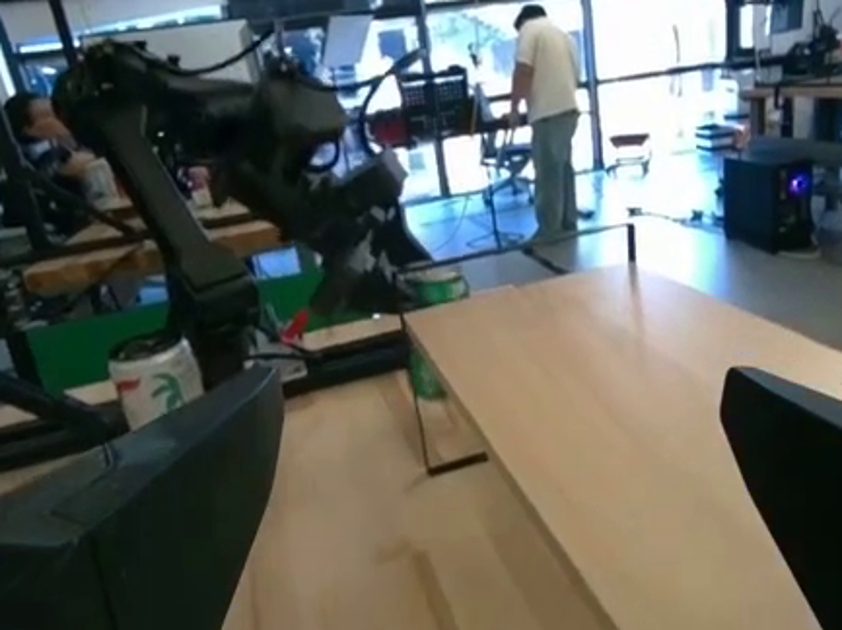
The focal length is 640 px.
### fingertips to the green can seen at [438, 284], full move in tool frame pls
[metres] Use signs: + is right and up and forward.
(-0.031, -0.130, 0.423)

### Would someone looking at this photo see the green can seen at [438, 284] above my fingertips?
yes

